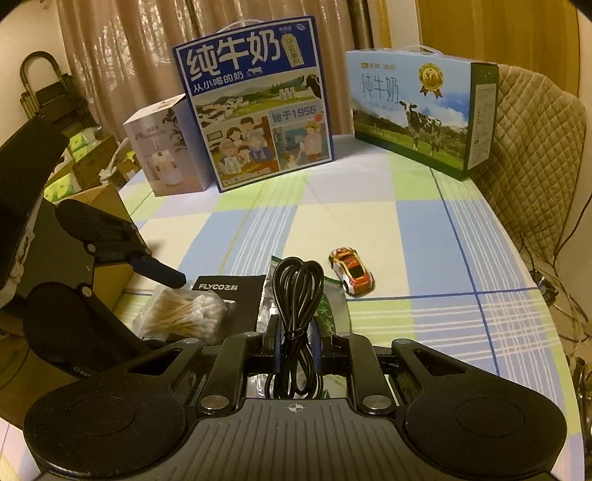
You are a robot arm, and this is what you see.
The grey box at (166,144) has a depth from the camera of 440 mm.
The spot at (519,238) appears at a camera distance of 591 mm.
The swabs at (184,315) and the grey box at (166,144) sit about 368 mm from each other.
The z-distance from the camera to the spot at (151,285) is 343 mm.
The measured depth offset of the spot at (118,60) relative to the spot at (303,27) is 785 mm.
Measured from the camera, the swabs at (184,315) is 213 mm away.
